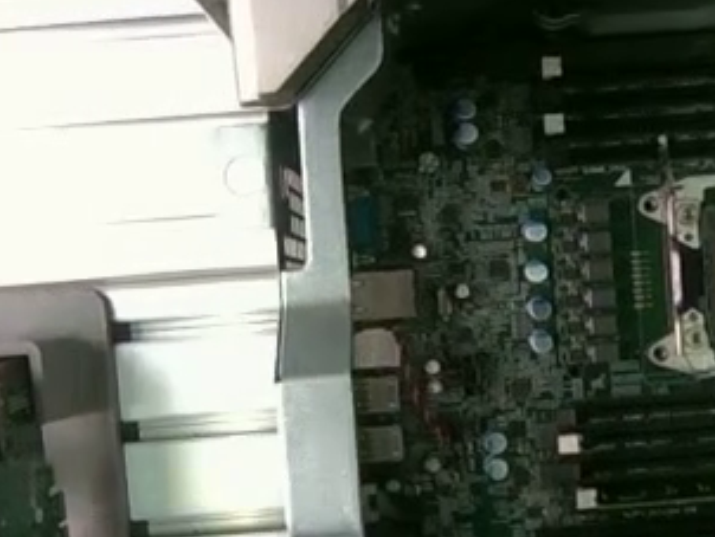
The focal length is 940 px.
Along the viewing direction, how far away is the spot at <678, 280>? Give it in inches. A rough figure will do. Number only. 13
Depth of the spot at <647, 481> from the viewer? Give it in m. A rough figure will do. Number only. 0.34
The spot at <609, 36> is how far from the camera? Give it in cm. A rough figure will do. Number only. 34
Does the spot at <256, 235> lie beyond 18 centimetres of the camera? Yes.
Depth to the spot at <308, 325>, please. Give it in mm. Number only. 215
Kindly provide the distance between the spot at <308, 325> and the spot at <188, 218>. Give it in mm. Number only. 178
